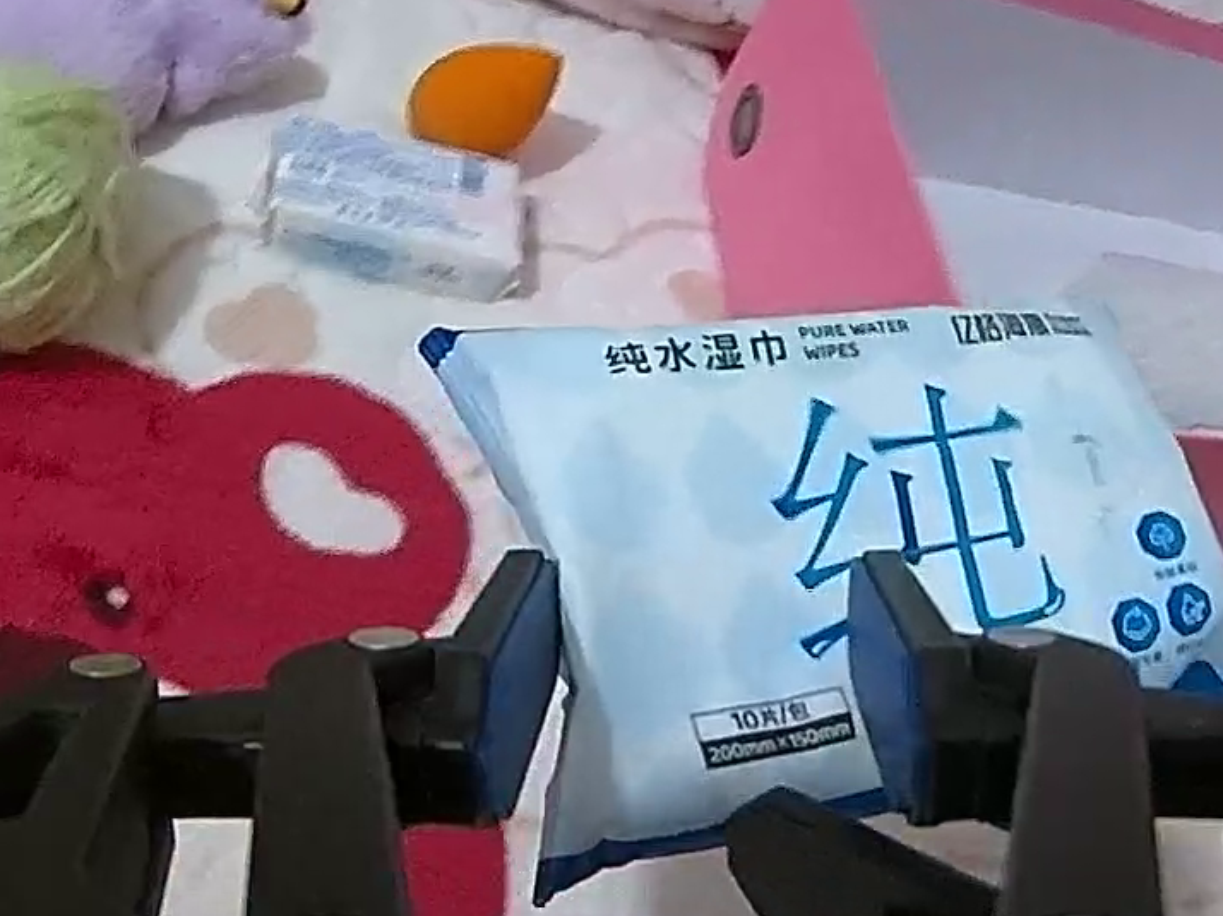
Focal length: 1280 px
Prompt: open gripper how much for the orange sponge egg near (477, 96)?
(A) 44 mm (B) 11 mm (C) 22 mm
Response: (A)

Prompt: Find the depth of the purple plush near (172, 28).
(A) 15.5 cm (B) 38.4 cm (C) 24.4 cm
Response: (B)

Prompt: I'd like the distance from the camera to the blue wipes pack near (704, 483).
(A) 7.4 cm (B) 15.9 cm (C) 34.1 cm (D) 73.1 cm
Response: (B)

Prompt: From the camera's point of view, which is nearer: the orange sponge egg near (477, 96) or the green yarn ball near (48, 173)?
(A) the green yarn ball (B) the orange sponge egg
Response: (A)

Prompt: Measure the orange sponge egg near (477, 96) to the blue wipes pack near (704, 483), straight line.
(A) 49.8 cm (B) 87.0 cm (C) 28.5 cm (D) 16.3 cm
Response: (C)

